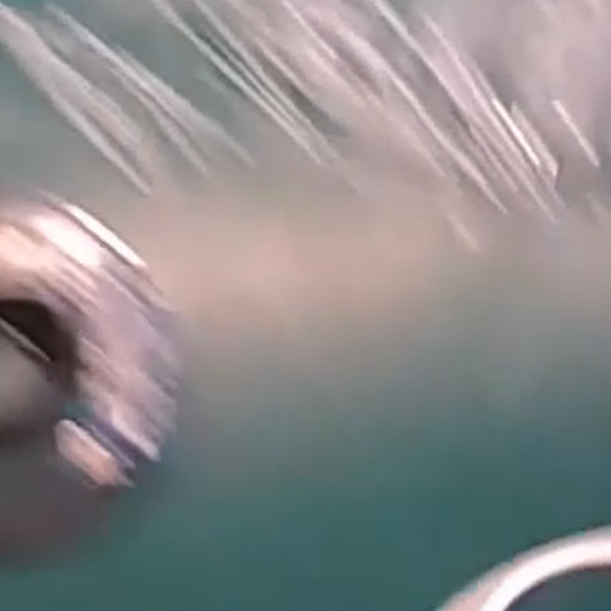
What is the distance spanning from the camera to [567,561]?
0.266m

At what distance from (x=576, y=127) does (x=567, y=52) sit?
0.079 ft

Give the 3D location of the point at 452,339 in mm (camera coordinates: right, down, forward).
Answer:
(45, 11, 400)

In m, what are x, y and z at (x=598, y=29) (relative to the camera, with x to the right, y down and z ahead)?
(0.092, -0.086, 0.426)

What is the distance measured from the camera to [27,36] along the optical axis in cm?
39.5

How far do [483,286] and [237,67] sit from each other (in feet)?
0.334

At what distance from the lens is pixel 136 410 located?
367mm

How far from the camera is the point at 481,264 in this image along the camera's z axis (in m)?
0.407

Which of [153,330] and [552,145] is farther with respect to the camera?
[552,145]

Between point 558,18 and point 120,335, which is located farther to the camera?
point 558,18

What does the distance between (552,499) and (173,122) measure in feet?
0.533

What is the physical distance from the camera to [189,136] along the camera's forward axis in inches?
15.90

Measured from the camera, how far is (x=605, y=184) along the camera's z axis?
1.382ft

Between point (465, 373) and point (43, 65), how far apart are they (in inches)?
6.26

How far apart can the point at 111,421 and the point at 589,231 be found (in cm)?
16.3

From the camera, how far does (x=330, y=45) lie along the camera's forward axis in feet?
1.354

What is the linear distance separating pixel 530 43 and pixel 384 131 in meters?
0.056

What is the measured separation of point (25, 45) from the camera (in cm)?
39.5

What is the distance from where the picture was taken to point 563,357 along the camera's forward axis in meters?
0.405

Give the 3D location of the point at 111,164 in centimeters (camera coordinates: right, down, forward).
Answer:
(-5.9, -4.3, 39.8)
